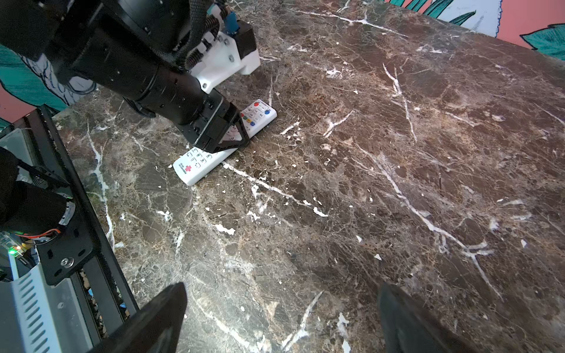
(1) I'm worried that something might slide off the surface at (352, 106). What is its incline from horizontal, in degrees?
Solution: 0°
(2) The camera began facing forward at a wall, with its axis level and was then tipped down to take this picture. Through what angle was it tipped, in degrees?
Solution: 62°
